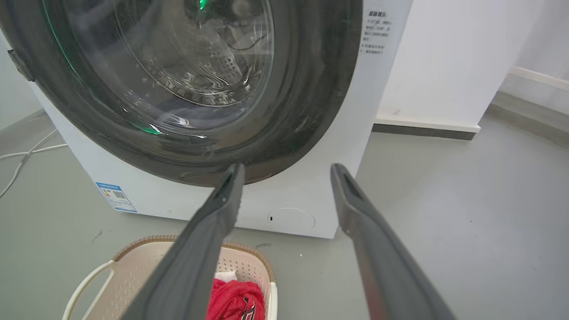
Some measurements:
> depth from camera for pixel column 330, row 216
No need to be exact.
0.51 meters.
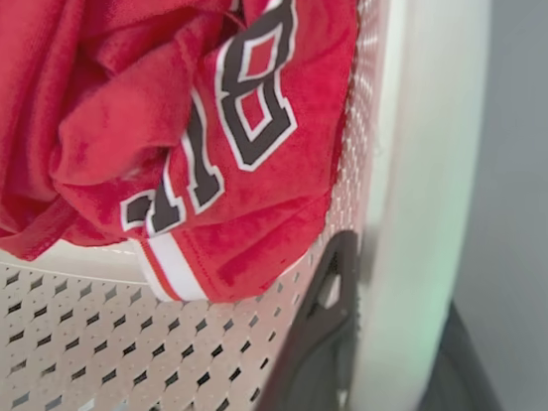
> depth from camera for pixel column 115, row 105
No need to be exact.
0.16 meters.
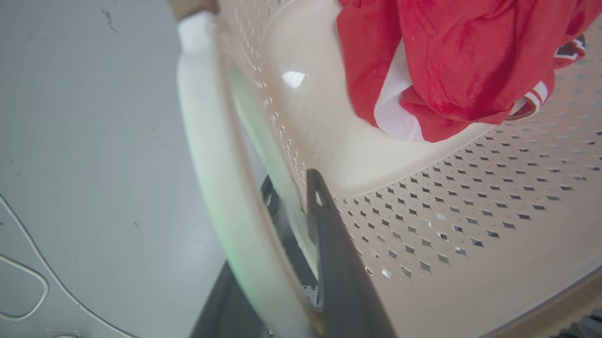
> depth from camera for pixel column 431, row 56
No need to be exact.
0.19 meters.
